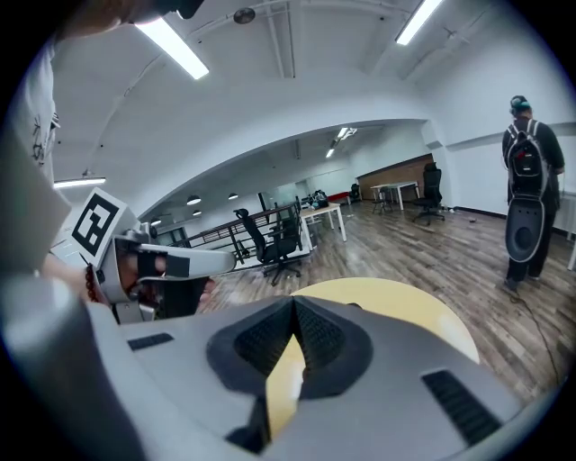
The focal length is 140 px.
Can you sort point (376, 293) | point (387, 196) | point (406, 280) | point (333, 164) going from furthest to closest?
point (333, 164) > point (387, 196) > point (406, 280) > point (376, 293)

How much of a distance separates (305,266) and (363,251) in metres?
0.97

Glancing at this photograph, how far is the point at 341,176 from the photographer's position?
557.4 cm

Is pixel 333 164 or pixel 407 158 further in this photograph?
pixel 333 164

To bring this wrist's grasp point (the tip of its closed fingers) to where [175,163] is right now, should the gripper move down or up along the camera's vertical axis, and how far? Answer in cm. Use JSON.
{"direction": "up", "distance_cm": 144.8}

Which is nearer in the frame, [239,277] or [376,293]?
[376,293]

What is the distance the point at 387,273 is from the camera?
136.4cm

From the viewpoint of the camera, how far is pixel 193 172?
233.5 centimetres

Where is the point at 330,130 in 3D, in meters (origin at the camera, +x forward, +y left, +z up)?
(2.216, -0.727, 1.842)

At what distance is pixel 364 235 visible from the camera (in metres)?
2.62

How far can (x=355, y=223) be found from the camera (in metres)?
3.56

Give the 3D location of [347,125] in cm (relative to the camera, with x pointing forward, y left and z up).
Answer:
(213.0, -105.3, 193.0)

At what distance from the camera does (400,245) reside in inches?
70.43

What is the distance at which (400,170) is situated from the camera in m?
3.54

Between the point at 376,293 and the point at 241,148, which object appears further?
the point at 241,148

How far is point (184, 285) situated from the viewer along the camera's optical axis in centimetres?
12.5

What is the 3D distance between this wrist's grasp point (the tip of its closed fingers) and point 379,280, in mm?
466

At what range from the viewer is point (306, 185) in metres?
5.65

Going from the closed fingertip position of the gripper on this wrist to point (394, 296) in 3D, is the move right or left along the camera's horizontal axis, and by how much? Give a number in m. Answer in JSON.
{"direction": "right", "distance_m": 0.316}

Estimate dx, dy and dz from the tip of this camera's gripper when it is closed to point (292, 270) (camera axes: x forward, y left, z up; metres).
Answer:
(1.860, -0.016, -0.594)

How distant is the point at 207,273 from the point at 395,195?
18.395 feet

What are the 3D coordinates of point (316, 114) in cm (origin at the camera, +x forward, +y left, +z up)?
(203.1, -43.2, 202.9)

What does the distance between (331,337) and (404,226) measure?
10.615 ft

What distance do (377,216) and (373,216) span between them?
10.4 cm

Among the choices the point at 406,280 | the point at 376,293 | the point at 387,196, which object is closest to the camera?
the point at 376,293

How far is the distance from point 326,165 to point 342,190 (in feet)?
4.29

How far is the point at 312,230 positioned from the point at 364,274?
2.72 metres
